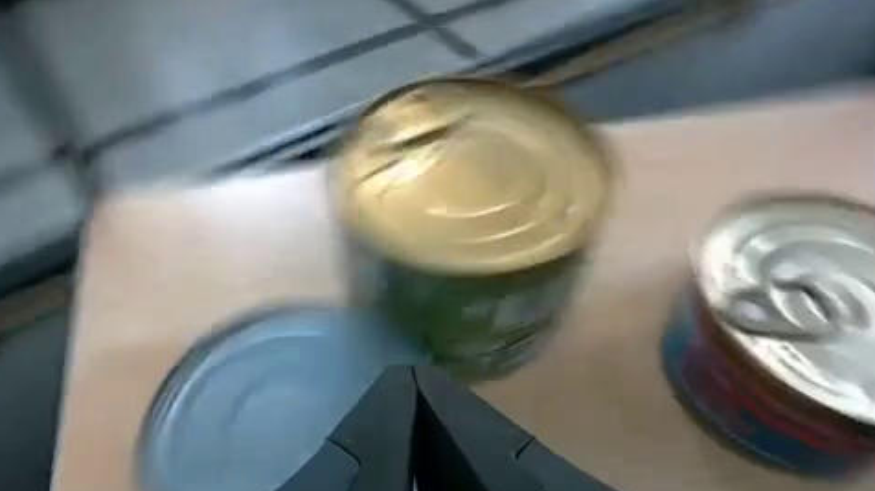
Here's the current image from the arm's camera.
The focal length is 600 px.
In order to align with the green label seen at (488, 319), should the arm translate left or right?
right

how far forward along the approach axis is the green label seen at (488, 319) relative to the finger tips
2.7 in

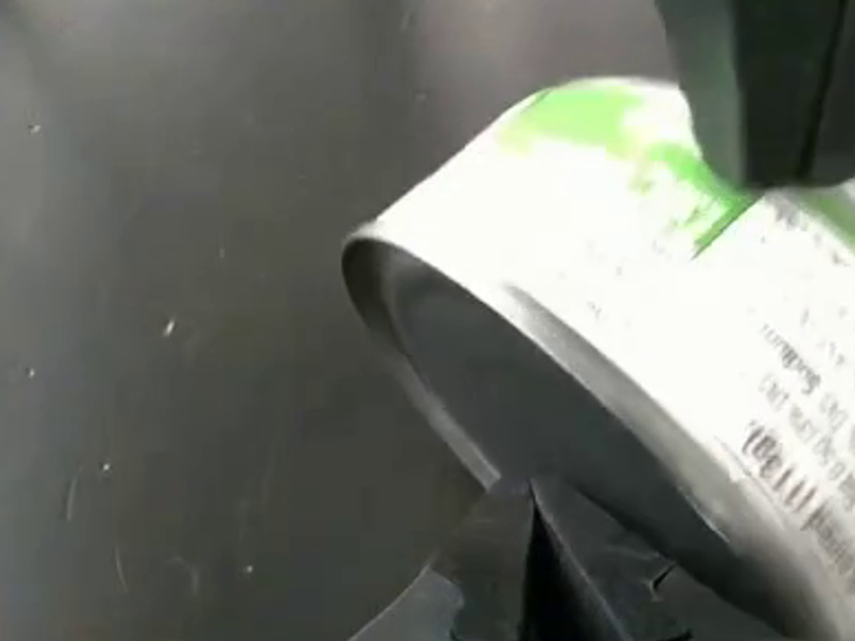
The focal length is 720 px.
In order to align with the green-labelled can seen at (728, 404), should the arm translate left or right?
right

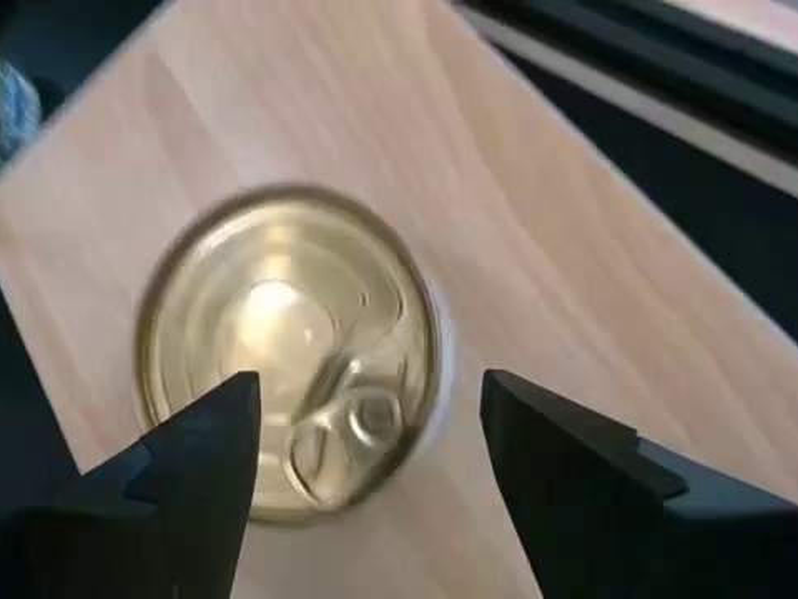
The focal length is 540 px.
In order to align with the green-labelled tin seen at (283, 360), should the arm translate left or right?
left

